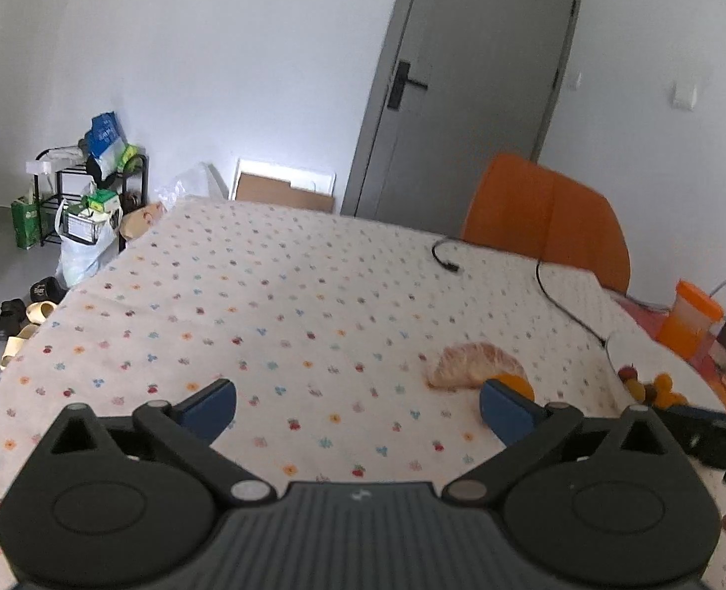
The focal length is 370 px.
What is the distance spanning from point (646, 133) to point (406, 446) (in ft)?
4.494

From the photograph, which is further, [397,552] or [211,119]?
[211,119]

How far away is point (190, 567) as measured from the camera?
3.8 cm

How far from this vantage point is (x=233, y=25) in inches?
48.47

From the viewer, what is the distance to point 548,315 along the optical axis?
41.2cm

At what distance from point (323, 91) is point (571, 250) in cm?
122.5

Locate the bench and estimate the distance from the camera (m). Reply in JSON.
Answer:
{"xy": [263, 300], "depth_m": 0.301}

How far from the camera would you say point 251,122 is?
1477mm

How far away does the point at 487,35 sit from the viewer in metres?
1.318

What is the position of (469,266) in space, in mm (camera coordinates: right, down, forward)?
(142, -38, 478)

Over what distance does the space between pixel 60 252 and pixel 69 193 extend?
1.039ft

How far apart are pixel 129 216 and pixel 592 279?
1683mm

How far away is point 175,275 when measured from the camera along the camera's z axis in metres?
0.298

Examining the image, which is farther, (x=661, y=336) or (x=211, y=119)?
(x=211, y=119)

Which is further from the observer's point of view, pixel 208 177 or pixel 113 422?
pixel 208 177

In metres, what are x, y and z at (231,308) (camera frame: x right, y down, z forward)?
(-0.104, 0.011, 0.281)

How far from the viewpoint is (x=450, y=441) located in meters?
0.217

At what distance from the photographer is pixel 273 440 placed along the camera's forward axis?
18.9 cm
